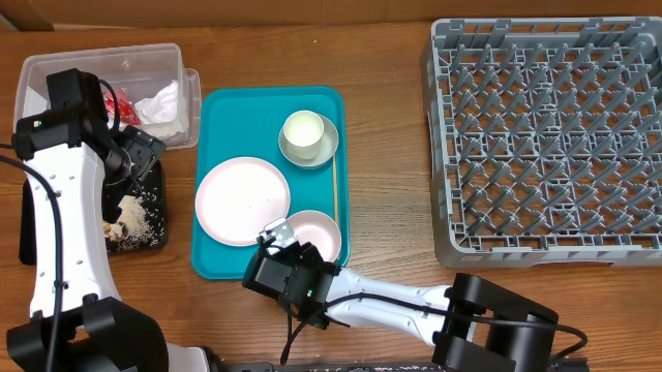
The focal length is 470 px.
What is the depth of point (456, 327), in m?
0.471
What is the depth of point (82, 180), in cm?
47.0
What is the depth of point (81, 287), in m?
0.411
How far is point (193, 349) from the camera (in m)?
0.664
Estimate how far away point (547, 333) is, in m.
0.465
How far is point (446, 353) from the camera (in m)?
0.438
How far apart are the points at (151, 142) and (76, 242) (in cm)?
30.1
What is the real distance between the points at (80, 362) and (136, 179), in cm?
30.7
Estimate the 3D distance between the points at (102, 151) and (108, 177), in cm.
9.6
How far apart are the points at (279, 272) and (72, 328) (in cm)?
27.6
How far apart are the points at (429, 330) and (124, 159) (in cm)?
44.5
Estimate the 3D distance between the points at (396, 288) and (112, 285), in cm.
29.2
